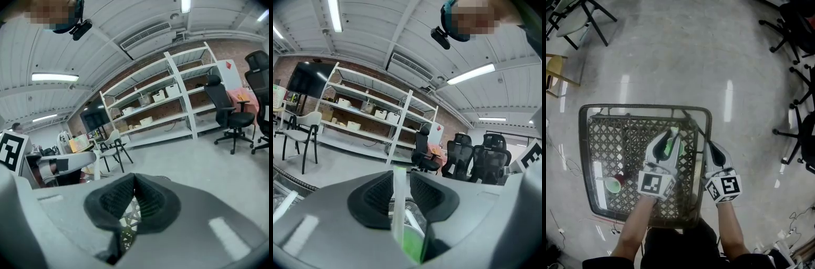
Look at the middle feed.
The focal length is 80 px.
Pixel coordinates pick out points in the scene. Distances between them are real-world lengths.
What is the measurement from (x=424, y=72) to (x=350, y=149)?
2781mm

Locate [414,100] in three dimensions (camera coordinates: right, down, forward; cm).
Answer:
(20.8, -96.5, 212.3)

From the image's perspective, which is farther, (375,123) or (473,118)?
(473,118)

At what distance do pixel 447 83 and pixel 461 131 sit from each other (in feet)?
10.495

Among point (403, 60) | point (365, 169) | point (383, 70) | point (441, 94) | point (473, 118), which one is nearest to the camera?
point (365, 169)

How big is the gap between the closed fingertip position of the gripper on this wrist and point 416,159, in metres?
1.559

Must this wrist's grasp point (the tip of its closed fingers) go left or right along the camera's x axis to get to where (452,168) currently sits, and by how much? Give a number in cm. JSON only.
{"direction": "right", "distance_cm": 76.7}

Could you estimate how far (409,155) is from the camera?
2835 mm

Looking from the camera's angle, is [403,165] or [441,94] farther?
[441,94]

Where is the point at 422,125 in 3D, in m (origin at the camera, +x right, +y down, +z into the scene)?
(0.546, -0.334, 2.862)

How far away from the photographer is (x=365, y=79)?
1516 mm

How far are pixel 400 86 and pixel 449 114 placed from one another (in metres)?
2.658

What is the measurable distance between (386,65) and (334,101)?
1846 millimetres

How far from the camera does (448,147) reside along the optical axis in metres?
1.393

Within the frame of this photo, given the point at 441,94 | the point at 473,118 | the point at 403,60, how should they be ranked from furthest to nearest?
the point at 473,118, the point at 441,94, the point at 403,60

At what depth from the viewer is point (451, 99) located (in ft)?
10.140

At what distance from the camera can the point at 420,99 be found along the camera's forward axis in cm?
282.4

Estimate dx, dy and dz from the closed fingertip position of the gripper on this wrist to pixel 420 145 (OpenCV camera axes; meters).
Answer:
(0.299, 0.187, 1.633)

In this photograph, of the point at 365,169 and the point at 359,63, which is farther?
the point at 359,63

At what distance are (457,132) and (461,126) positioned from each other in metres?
0.551

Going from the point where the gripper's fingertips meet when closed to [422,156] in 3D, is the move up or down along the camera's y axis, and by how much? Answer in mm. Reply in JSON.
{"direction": "down", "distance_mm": 365}

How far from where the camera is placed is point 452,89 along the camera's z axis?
2461mm

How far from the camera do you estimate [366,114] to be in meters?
1.554

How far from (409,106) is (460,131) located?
11.589ft

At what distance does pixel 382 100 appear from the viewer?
65.26 inches

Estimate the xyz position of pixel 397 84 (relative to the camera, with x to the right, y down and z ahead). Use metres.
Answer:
(-0.321, -1.667, 2.381)

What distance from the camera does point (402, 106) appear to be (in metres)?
2.467
